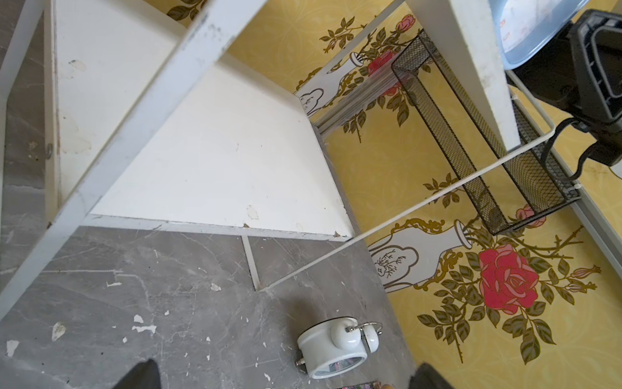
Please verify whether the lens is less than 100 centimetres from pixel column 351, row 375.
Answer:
Yes.
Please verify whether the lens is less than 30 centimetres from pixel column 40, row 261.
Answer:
Yes.
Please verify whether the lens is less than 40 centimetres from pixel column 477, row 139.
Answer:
No.
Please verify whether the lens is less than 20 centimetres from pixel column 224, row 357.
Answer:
No.
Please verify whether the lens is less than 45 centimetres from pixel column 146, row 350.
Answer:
Yes.
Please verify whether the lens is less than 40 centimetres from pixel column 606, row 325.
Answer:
No.
